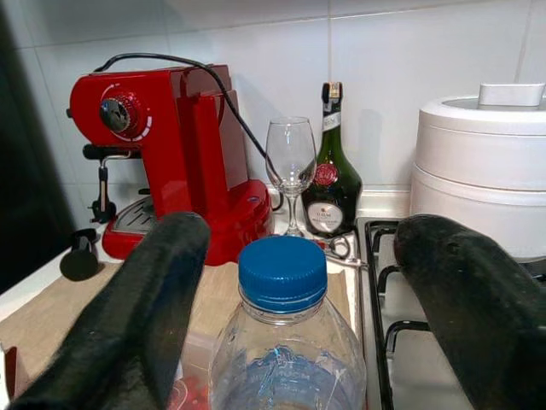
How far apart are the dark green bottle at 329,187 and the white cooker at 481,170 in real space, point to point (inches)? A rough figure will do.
Roughly 9 in in a straight line.
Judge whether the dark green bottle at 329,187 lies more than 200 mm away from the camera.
yes
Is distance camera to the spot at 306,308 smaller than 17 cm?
yes
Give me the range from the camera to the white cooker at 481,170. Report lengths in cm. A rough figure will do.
Maybe 35 cm.
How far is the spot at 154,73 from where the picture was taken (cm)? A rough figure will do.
Maybe 43 cm.
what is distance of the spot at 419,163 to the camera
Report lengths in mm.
Estimated at 434 mm.
